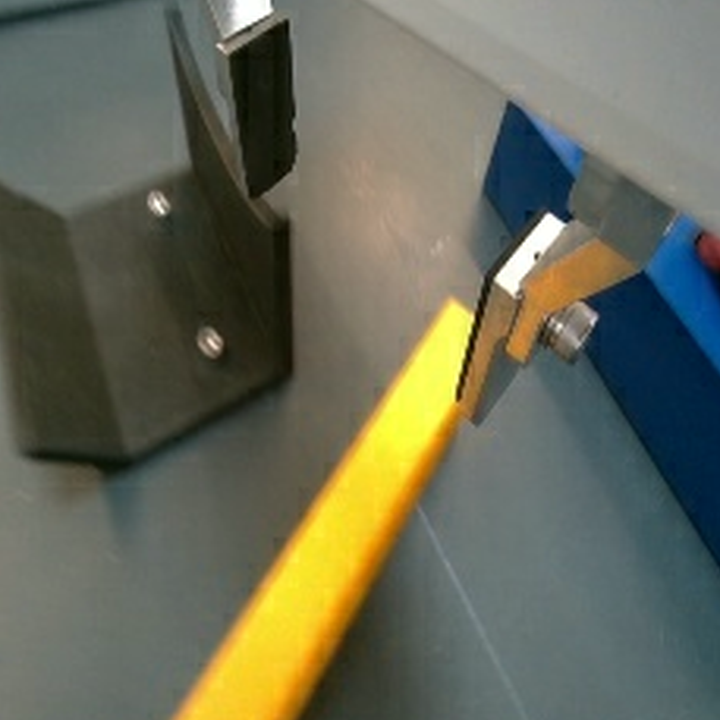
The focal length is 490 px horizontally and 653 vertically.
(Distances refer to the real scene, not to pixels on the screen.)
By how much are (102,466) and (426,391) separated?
0.448ft

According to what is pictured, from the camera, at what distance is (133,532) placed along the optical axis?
0.190 m

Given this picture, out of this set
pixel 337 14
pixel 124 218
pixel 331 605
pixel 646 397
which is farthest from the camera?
pixel 337 14

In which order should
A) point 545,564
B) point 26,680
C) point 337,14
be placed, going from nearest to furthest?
point 26,680
point 545,564
point 337,14

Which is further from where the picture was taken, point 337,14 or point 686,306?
point 337,14

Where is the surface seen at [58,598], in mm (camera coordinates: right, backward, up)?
(-113, -177, -67)

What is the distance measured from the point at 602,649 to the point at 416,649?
0.072 metres

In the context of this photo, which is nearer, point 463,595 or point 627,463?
point 463,595

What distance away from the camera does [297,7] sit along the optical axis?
0.366m

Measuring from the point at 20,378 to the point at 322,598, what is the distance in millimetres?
128

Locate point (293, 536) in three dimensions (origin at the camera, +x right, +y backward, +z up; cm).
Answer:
(-2.7, -19.6, -5.3)

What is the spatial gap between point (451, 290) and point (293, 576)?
15.7 centimetres

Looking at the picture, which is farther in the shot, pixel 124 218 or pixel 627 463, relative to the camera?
pixel 124 218

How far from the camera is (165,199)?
251 mm

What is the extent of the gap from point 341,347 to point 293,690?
0.131 m

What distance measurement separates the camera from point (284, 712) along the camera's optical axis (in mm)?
126

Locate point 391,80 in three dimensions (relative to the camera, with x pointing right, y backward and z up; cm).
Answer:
(2.1, -33.7, 14.4)

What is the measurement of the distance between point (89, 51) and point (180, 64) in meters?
0.150

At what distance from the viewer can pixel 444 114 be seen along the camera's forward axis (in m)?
0.325

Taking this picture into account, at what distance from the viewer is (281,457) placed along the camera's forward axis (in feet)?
0.690

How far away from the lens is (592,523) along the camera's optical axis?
8.33 inches

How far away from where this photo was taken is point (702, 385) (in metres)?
0.197

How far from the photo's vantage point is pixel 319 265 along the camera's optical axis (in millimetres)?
259
